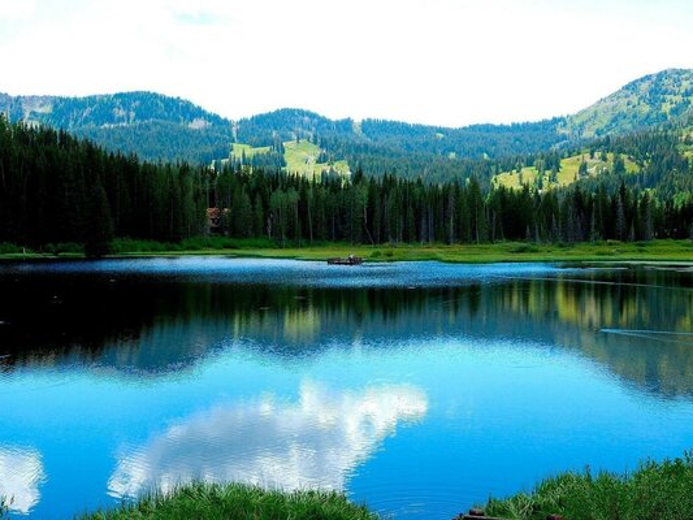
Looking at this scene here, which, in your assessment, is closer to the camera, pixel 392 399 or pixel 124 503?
pixel 124 503

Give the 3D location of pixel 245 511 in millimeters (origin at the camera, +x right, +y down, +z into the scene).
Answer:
(-1866, 4635, 12870)

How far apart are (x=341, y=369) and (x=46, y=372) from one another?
1243 cm

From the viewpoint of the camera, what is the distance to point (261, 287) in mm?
67566

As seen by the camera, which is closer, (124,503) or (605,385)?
(124,503)

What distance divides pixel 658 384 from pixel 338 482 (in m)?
16.2

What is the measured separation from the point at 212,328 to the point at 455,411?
22.0 meters

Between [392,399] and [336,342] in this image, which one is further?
[336,342]

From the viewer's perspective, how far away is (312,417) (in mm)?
22669

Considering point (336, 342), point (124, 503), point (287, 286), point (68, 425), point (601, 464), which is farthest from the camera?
point (287, 286)

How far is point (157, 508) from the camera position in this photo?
13.6 m

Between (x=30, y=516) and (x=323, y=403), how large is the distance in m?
11.1

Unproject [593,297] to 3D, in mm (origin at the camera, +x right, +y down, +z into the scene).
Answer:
(21032, 3166, 58873)

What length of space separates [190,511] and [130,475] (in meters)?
5.39

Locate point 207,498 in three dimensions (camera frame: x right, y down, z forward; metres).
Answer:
(-2.71, 4.65, 13.62)

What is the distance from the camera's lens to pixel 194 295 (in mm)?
60358

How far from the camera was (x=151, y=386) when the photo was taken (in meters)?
27.3

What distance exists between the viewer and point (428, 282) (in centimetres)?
7458

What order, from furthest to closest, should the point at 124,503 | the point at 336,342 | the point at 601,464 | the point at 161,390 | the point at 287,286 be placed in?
1. the point at 287,286
2. the point at 336,342
3. the point at 161,390
4. the point at 601,464
5. the point at 124,503

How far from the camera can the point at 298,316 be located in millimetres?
46955

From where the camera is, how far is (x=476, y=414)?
77.0 ft

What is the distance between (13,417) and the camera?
74.6 ft

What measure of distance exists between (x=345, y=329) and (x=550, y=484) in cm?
2661
